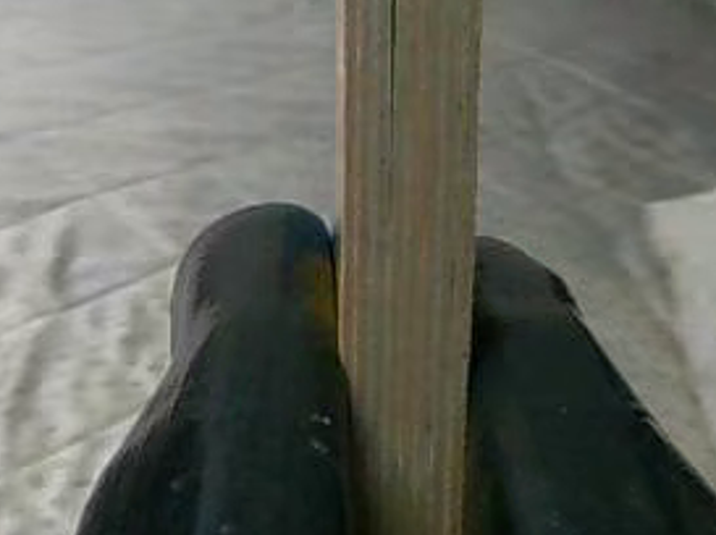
[INFO] the point at (431, 129) depth value (cm): 7.0
[INFO] distance the point at (127, 53) to the point at (355, 198) (cm): 91.1
[INFO] Euclidean distance the point at (82, 439) to the point at (441, 289) (cm): 52.2
[INFO] depth at the point at (82, 439) (cm): 56.1
